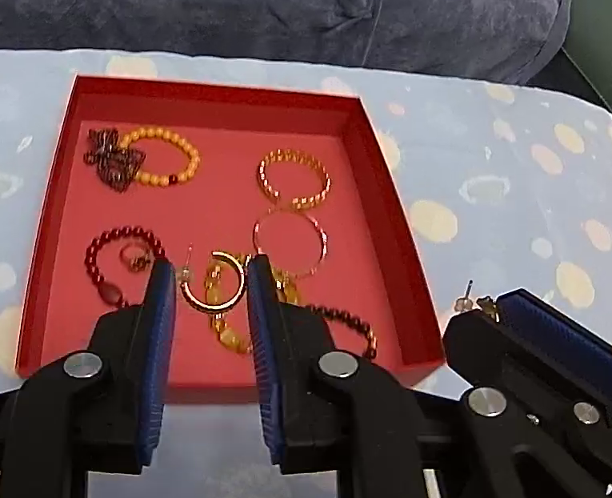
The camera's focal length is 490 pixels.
Which of the two, point x=94, y=111 or point x=302, y=481, is further from the camera?
point x=94, y=111
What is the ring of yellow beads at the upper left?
It looks like a beaded bracelet with a dark ornament beside it.
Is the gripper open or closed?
The gripper in the middle is open, with a gap between its two fingers.
Compare point x=114, y=330 with point x=574, y=206: which one is closer to the camera?
point x=114, y=330
Say the depth of point x=87, y=265. Report lengths in m.
0.301
Of the red tray located at x=217, y=90 and point x=434, y=196, which lies nearer to the camera?
red tray located at x=217, y=90
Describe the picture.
Black gripper fingers with blue pads reach toward a red tray of bracelets and other jewelry on a pale blue spotted cloth, with an earring-like hoop between the fingers.
